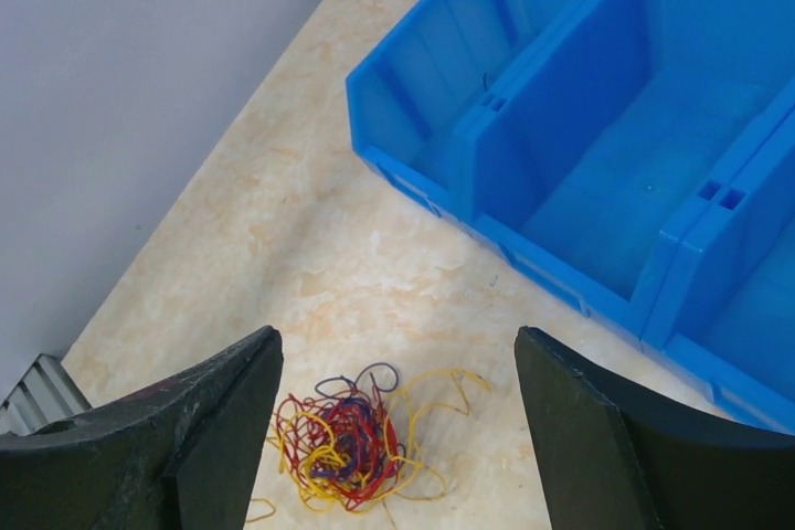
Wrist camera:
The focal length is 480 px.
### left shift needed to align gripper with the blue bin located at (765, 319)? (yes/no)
No

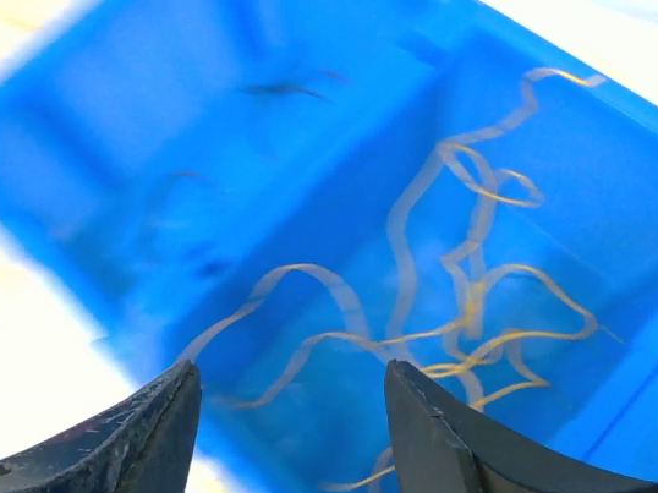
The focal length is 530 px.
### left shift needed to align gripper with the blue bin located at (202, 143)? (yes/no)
Yes

